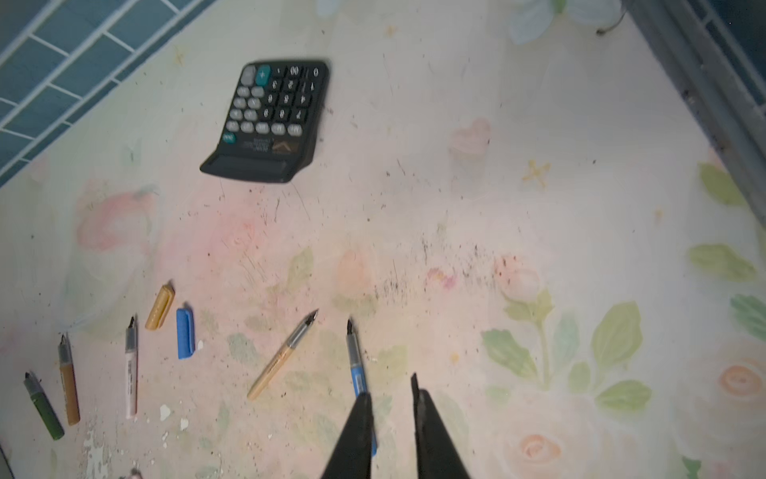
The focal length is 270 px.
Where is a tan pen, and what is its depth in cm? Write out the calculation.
Position in the image: (307, 321)
Endpoints: (249, 399), (315, 310)
Size in the image = √((315 − 249)² + (399 − 310)²) = 111 px
Real size ≈ 12.4 cm
Depth = focal length × real size / size in the image = 270 × 12.4 / 111 = 30.2 cm
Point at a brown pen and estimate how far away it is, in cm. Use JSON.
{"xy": [73, 401], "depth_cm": 39.3}
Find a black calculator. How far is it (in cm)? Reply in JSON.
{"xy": [267, 142], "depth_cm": 29.7}
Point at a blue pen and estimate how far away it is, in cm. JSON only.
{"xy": [357, 371], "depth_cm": 27.0}
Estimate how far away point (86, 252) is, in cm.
41.2
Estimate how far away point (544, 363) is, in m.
0.233
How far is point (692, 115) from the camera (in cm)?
21.7
